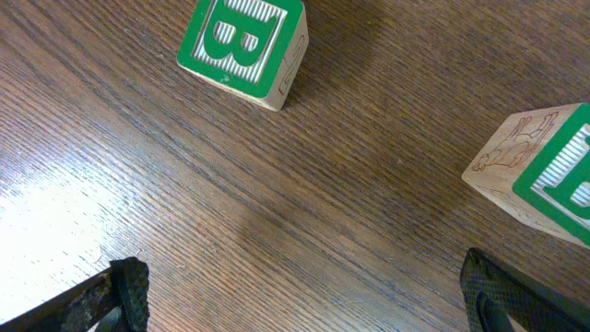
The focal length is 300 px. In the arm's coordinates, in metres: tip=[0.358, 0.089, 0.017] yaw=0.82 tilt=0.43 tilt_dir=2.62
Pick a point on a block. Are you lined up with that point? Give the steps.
Block: pixel (246, 40)
Going straight down, the gripper lands at: (300, 246)
Error right in the image ≈ -0.015 m
Error up in the image ≈ 0.072 m
Image right, in the arm's axes = (cos(yaw), sin(yaw)) = (cos(0.82), sin(0.82)) = (0.682, 0.731)
Image up, in the arm's axes = (-sin(yaw), cos(yaw)) = (-0.731, 0.682)
Move = error right × image right + error up × image up = -0.015 × (0.682, 0.731) + 0.072 × (-0.731, 0.682) = (-0.063, 0.038) m
Target = tip + move = (0.358, 0.089) + (-0.063, 0.038) = (0.295, 0.127) m
Length of the move = √((-0.063)² + 0.038²) = 0.074 m
Lined up (within 0.02 m)? 0.074 ≥ 0.02, so no
